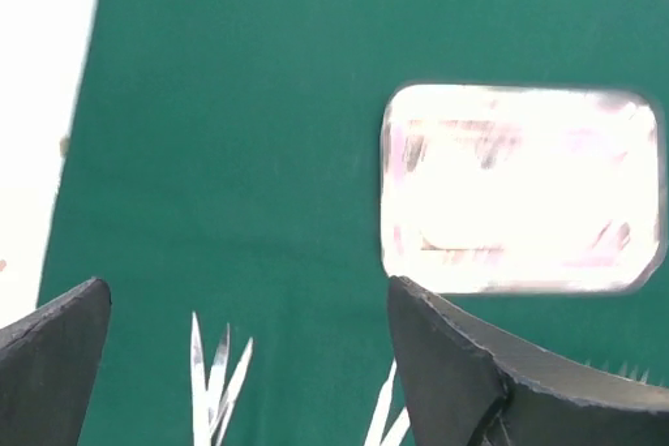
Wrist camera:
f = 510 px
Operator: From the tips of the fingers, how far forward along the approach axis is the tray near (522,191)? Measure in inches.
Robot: about 8.4in
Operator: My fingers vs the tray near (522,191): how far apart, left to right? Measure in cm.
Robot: 21.9cm to the right
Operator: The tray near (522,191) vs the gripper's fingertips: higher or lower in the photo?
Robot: higher
